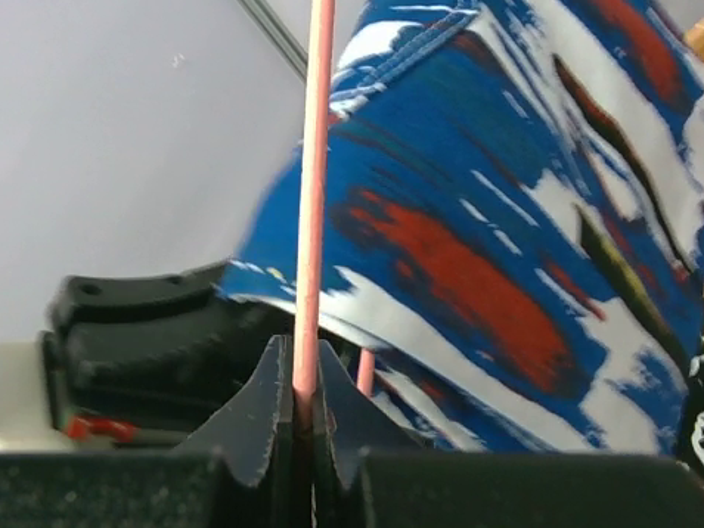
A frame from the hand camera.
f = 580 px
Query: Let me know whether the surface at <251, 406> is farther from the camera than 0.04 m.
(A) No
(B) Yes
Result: (B)
